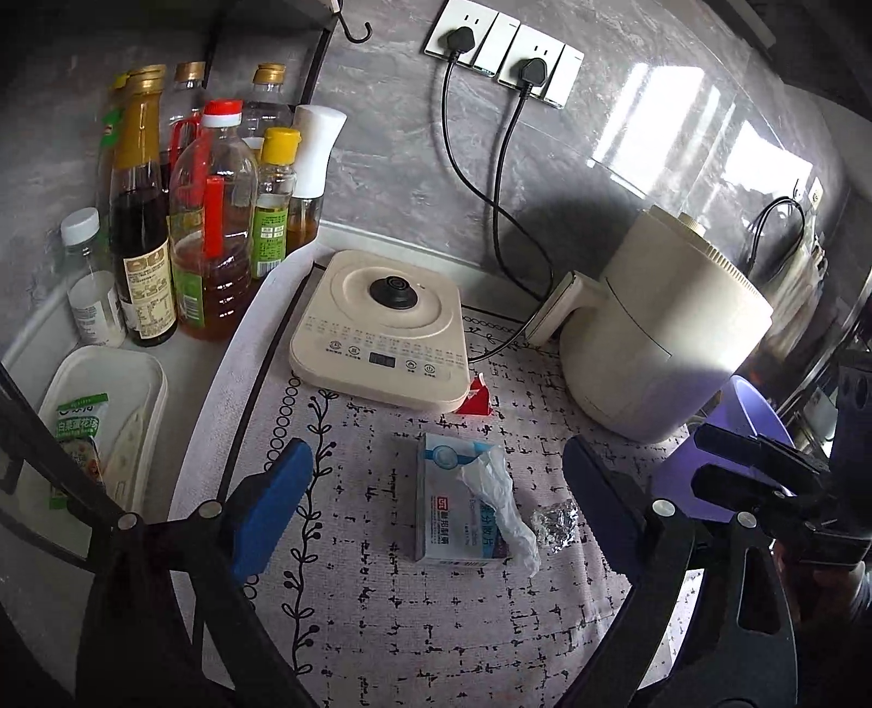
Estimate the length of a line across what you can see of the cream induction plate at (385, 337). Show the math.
Real span ≈ 17.2 cm
Edges: (305, 310), (467, 351)
Span in pixels = √((467 - 305)² + (351 - 310)²) = 167 px
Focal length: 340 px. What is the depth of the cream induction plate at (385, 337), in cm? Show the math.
Distance = focal length × real span / span in pixels = 340 × 17.2 / 167 = 35.0 cm
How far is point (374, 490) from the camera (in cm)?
23.8
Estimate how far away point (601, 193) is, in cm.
39.2
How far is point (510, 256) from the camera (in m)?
0.461
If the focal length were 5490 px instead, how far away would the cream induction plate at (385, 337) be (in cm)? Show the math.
Distance = focal length × real span / span in pixels = 5490 × 17.2 / 167 = 565.4 cm
